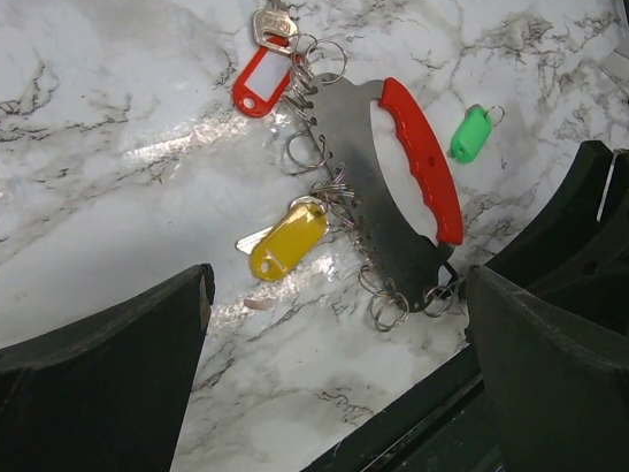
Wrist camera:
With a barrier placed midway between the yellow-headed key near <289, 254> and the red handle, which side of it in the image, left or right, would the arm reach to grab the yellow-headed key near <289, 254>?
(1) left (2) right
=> (1)
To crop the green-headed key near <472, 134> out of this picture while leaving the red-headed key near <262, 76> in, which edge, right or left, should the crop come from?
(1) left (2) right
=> (2)
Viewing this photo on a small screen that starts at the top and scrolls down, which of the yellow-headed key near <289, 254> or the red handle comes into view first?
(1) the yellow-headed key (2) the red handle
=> (2)
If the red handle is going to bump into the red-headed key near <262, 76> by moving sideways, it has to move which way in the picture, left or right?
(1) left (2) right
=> (1)
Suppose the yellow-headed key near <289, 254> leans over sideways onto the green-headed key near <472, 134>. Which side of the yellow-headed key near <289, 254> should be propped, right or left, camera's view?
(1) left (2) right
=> (2)
